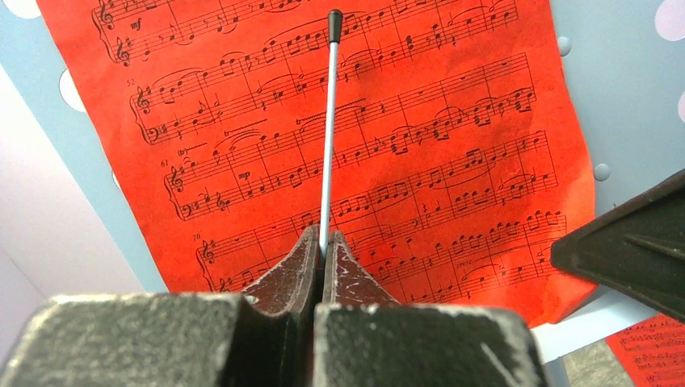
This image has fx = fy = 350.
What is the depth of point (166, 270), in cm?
17.7
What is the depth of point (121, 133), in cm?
16.5
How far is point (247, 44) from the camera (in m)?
0.158
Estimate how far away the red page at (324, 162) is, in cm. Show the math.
Actual span ≈ 23.3 cm
Edge pixels: (111, 162), (589, 162)
Span in the image = 589 - 111 = 478 px
Distance from the camera = focal length * actual span / span in the image = 350 * 23.3 / 478 = 17.1 cm
